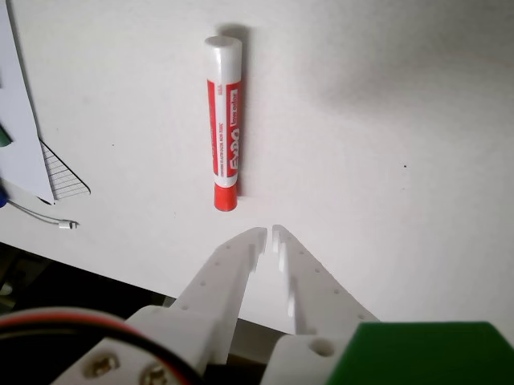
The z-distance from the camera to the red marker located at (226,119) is 16cm.
